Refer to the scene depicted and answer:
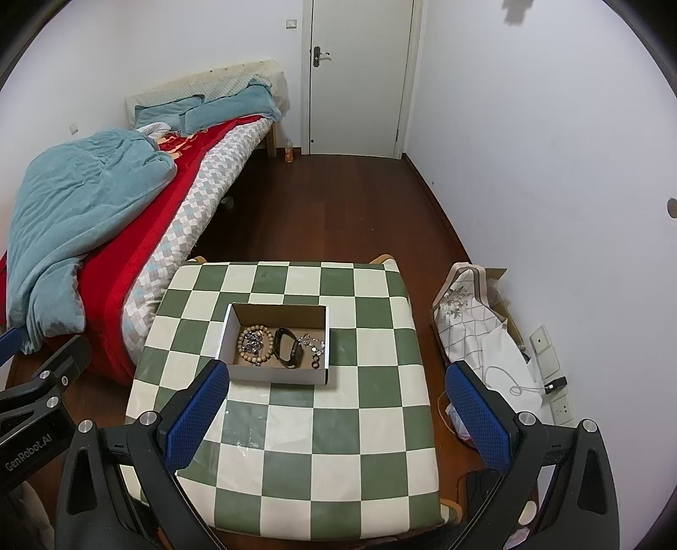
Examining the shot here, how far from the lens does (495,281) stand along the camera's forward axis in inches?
34.47

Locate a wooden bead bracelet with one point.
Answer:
(254,344)

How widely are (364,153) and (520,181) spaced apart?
172.7 centimetres

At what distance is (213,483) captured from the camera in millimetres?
293

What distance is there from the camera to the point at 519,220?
0.811 meters

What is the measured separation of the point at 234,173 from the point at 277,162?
1.153 m

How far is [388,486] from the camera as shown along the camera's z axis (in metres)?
0.314

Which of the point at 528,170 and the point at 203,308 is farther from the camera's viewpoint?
the point at 528,170

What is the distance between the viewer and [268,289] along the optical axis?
56.1 centimetres

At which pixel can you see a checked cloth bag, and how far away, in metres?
(470, 321), 0.824 metres

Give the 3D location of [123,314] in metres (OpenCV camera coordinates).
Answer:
(-0.501, 0.064, 0.458)

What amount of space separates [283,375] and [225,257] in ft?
3.394

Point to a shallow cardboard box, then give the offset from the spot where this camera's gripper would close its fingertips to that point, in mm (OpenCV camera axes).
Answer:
[277, 374], offset (-94, 100, 261)

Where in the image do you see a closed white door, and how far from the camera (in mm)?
[360,76], 1612 mm

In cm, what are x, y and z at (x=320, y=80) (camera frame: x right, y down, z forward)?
(-13.4, -170.0, 163.7)

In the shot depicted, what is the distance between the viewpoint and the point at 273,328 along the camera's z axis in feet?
1.624

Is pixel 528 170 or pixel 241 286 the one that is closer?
pixel 241 286

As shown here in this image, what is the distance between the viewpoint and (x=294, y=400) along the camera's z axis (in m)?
0.408

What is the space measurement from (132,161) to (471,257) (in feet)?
5.228

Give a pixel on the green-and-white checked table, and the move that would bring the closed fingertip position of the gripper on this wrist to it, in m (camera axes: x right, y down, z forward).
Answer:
(313, 440), offset (-0.038, 0.207, 0.234)

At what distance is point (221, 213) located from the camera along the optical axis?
151.0cm

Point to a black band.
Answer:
(289, 346)

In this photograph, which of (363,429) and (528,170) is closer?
(363,429)
